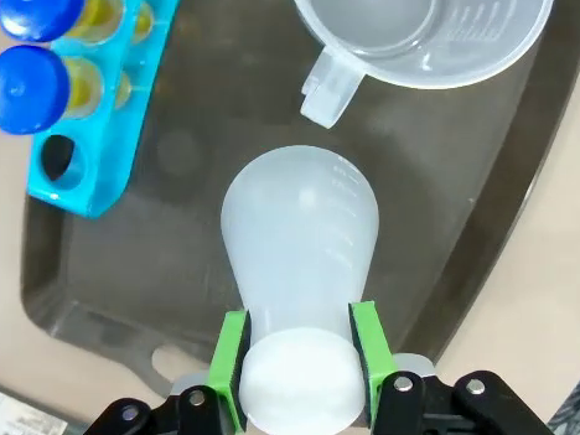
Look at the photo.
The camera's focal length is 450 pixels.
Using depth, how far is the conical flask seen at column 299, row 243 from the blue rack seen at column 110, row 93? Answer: approximately 11 cm
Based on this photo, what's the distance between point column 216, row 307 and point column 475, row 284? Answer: approximately 17 cm
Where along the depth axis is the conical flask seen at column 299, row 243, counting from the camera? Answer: approximately 18 cm
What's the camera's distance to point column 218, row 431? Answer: approximately 10 cm
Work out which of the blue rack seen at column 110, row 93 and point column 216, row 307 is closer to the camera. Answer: the blue rack seen at column 110, row 93
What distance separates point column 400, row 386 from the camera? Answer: approximately 11 cm
